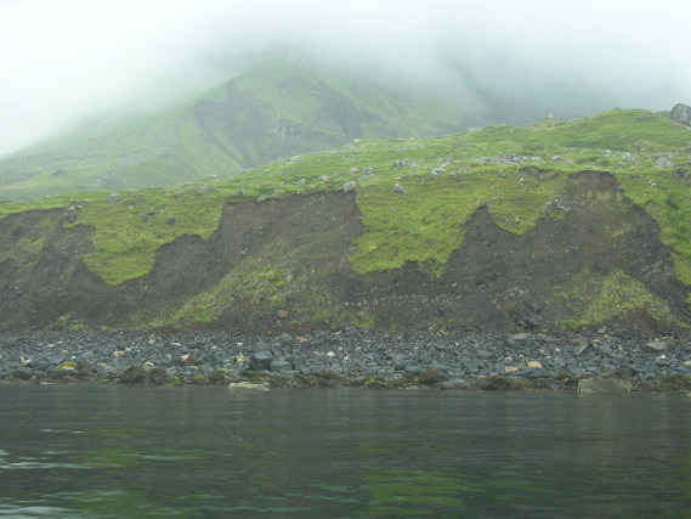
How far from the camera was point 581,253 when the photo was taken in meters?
74.4

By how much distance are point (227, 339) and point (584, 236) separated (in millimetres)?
48506

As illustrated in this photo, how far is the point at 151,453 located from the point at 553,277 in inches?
2499

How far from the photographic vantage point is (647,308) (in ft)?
218

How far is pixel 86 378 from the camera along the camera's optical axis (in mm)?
46032

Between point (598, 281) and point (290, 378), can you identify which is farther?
point (598, 281)

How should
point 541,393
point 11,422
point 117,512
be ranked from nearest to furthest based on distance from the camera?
1. point 117,512
2. point 11,422
3. point 541,393

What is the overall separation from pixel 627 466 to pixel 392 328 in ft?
172

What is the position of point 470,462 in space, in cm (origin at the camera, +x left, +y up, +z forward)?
(-355, -577, 1619)

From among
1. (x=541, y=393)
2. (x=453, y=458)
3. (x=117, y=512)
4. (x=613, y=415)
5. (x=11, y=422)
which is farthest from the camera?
(x=541, y=393)

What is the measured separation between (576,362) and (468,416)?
93.3 feet

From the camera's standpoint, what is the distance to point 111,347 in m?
61.7

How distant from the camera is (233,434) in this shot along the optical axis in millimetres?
21267

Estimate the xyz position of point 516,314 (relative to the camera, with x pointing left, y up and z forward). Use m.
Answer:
(-20.16, -6.45, 67.26)

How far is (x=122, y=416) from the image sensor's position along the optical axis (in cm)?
2622

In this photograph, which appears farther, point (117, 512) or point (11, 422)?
point (11, 422)

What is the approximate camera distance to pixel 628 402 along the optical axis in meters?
34.7

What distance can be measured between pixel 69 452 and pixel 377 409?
655 inches

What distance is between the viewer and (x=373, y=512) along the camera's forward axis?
35.5ft

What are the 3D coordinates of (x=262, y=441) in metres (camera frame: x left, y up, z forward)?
(2.89, -6.37, 19.69)

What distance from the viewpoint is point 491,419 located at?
26000 millimetres

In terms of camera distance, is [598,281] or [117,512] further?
[598,281]

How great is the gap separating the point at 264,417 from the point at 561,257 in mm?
57767
